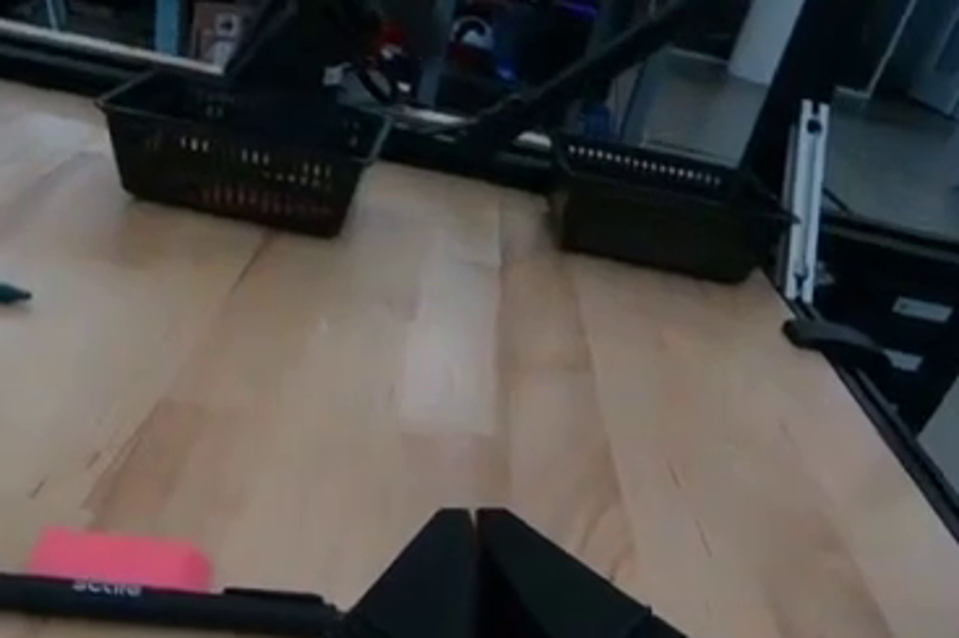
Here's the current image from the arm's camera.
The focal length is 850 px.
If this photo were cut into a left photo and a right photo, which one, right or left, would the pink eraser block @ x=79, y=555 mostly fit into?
left
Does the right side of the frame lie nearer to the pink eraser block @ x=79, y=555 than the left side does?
no
